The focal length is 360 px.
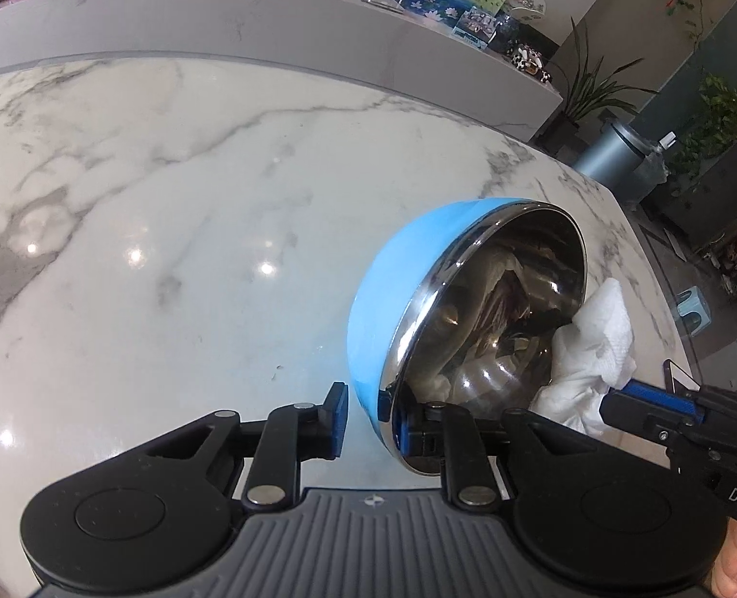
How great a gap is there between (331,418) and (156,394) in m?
0.101

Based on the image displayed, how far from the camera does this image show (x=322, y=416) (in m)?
0.104

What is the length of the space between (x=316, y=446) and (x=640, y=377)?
0.374m

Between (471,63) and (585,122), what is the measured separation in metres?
0.832

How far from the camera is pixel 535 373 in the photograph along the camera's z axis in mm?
163

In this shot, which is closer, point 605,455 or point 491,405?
point 605,455

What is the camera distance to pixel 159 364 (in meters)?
0.156

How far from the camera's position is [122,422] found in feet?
0.441

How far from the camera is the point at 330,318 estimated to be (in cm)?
20.4

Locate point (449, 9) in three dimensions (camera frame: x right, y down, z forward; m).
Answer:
(0.319, -1.164, 1.072)

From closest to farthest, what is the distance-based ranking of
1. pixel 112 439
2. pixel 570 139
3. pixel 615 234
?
pixel 112 439, pixel 615 234, pixel 570 139

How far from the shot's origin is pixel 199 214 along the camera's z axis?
0.671 ft

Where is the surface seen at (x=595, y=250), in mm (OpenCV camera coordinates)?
(282, -61, 382)

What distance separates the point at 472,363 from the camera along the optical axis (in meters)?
0.159

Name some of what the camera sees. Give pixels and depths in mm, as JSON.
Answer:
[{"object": "marble table", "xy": [172, 225], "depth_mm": 194}]

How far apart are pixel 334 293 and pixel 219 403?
0.304 feet

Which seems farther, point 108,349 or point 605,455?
point 108,349

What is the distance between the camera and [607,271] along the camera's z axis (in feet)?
1.222
